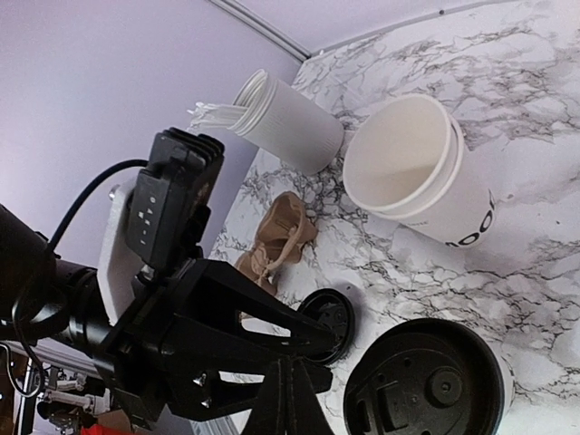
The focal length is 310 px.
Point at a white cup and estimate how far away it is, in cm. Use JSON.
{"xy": [283, 122], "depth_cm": 42.2}
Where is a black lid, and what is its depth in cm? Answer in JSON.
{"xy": [428, 380], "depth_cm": 12.1}
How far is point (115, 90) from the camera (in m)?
0.606
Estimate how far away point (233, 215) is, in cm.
70.7
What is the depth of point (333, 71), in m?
0.586
